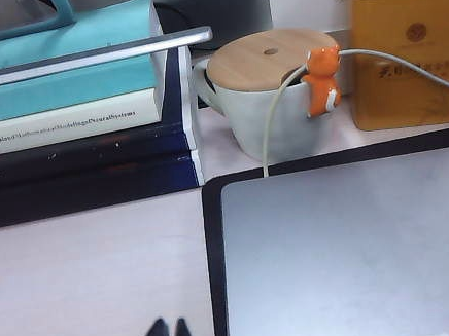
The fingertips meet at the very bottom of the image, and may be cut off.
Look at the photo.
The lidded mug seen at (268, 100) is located 253 millimetres from the end effector's fingertips.
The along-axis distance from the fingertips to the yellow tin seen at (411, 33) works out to 281 millimetres.
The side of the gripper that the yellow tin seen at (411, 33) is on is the right.
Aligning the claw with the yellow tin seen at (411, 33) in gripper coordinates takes 146 millimetres right and 31 millimetres down.
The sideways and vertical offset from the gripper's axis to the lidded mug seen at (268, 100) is 40 millimetres right and 67 millimetres down.
